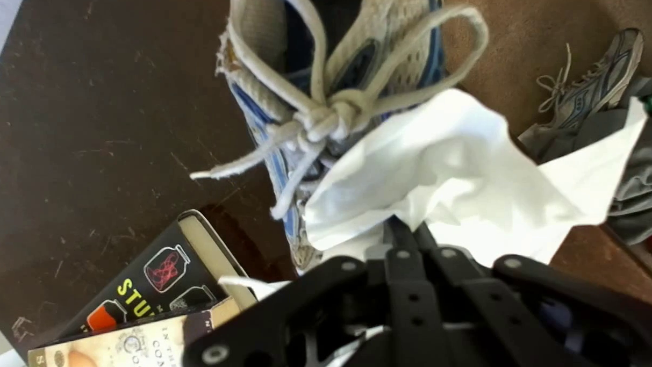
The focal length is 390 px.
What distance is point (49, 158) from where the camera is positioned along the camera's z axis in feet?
1.153

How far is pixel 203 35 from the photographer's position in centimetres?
26.8

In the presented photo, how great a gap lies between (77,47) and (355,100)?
0.899 ft

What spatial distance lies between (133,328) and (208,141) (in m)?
0.137

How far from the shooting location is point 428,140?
15.1cm

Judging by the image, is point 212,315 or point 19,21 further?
point 19,21

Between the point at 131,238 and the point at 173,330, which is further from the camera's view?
the point at 131,238

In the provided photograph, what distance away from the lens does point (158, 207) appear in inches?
12.27

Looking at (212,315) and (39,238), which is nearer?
(212,315)

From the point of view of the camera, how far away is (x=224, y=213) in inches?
11.35

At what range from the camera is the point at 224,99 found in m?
0.271

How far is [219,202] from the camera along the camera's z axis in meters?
0.288

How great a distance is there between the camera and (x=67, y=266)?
36.7 centimetres

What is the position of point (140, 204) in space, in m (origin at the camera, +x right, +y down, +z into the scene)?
(-0.149, 0.017, 0.320)

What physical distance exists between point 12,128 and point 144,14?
0.186 m

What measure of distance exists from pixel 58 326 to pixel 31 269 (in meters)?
0.061

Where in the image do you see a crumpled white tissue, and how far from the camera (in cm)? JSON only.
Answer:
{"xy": [450, 164], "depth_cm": 15.3}

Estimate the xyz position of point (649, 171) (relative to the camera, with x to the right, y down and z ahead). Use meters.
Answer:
(0.568, -0.021, 0.681)
